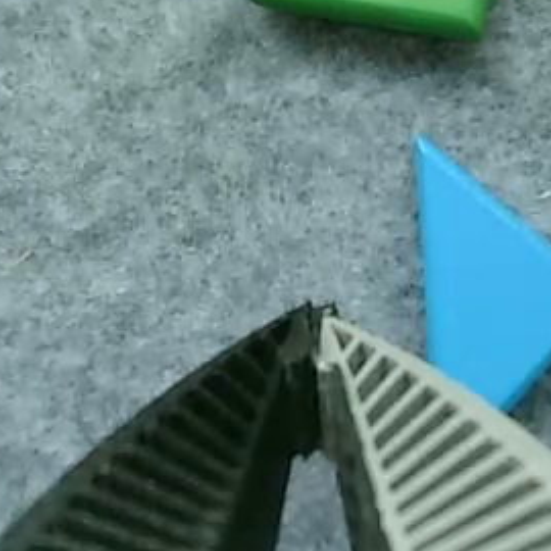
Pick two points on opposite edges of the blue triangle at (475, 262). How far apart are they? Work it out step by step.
Actual size ≈ 1.9 cm
Edges: (427, 320), (515, 216)
Apparent size = √((515 - 427)² + (320 - 216)²) = 136 px
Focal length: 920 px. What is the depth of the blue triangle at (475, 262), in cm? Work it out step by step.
Depth = focal length · actual size / apparent size = 920 · 1.9 / 136 = 12.9 cm
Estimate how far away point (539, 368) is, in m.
0.125
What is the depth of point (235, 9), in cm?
14.5
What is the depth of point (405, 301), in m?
0.137
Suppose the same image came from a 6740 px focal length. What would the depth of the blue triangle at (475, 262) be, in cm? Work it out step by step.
Depth = focal length · actual size / apparent size = 6740 · 1.9 / 136 = 94.2 cm
